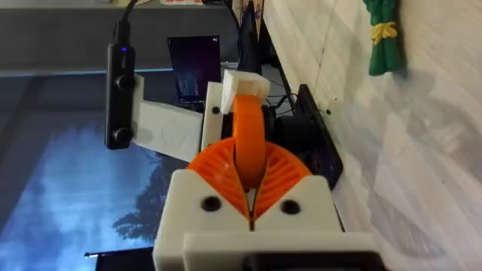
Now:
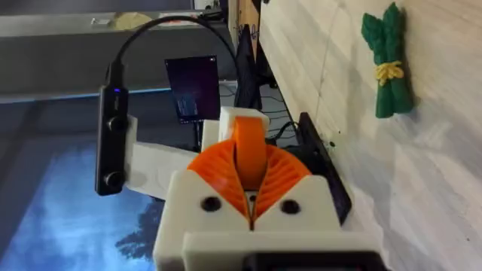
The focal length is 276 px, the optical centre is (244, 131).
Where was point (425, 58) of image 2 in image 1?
[418, 17]
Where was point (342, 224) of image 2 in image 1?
[332, 189]
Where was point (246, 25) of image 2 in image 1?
[251, 2]
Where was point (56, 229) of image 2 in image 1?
[55, 205]
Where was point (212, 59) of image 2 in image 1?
[214, 39]
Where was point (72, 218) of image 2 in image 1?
[72, 193]
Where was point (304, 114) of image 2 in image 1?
[303, 85]
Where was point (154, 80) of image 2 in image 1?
[155, 61]
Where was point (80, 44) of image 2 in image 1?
[81, 20]
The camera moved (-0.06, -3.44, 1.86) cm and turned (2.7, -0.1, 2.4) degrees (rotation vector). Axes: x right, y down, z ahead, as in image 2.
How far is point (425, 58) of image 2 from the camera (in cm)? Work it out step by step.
In image 1: (418, 17)
Lens distortion: small
Corrected for the turn = (418, 17) rotated by (-2.7, 0.1, -2.4) degrees = (411, 25)
Disparity in y = 25 - 58 = -33 px
Pixels from centre = 25 - 131 = -106 px
Depth = (focal length * move down - pixels from centre * move ahead) / disparity = (276 * (-3.44) - (-106) * 1.86) / (-33) = (-949.44 - (-197.16)) / (-33) = -752.28 / (-33) = 22.8 cm
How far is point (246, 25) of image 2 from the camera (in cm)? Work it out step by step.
In image 1: (251, 2)
Lens distortion: small
Corrected for the turn = (251, 2) rotated by (-2.7, 0.1, -2.4) degrees = (246, 17)
Disparity in y = 17 - 25 = -8 px, too small to triangulate
Estimated depth ≈ 90.0 cm
